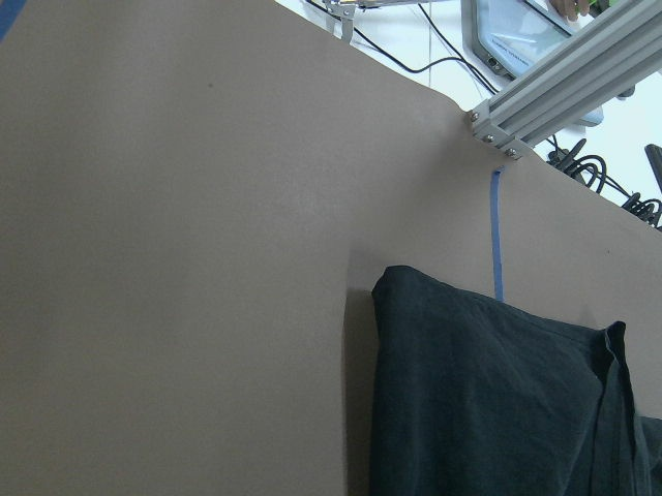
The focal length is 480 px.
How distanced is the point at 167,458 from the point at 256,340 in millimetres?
78

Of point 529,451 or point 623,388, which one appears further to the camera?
point 623,388

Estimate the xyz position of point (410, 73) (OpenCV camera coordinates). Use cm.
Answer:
(10.7, -24.1, 65.3)

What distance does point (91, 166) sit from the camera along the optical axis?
27.2 cm

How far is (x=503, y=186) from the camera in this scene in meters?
0.480

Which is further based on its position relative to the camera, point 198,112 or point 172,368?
point 198,112

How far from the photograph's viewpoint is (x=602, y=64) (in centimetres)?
38.8

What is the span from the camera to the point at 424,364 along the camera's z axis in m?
0.329

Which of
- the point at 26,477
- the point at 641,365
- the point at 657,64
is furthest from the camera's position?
the point at 641,365

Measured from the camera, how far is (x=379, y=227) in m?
0.372

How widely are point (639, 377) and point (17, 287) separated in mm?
544

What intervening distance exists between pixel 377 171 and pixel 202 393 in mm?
223

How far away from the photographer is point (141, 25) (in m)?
0.323

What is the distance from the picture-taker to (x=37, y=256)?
241 millimetres

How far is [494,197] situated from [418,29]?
36.4cm

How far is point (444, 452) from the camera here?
30.2 centimetres

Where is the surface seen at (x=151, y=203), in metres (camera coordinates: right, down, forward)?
(-0.106, -0.028, 0.283)

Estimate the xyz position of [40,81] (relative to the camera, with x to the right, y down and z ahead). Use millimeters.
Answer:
(-166, -97, 274)

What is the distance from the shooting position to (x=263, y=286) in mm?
301

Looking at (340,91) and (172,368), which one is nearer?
(172,368)

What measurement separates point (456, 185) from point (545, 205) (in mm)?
132

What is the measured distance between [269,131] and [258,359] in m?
0.164

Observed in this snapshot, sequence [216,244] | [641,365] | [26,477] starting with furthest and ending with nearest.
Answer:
[641,365]
[216,244]
[26,477]
